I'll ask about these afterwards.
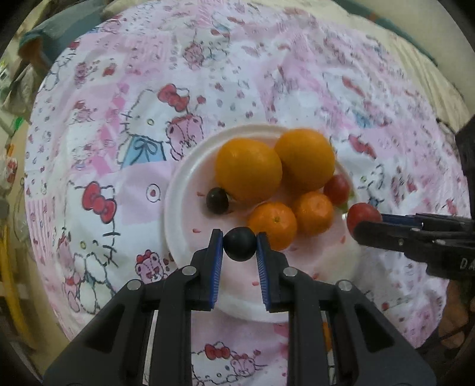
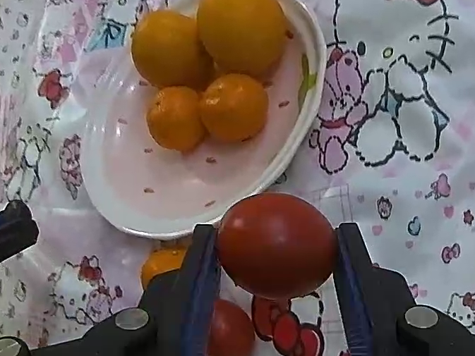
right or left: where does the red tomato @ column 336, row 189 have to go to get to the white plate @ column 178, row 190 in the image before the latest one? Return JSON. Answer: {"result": "left"}
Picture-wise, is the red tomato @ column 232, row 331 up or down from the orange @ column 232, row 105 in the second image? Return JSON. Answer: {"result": "down"}
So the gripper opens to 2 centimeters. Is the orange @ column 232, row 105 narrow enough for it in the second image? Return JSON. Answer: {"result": false}
